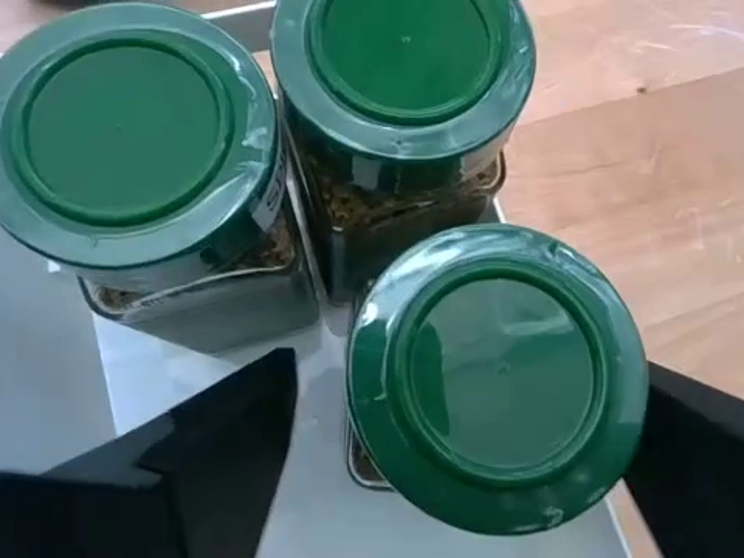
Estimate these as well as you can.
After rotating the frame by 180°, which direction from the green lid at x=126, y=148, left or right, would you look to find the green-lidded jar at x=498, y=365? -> left
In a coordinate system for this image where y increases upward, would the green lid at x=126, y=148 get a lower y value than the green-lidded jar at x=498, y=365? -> no
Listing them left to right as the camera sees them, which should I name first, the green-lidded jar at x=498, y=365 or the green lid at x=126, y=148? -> the green lid
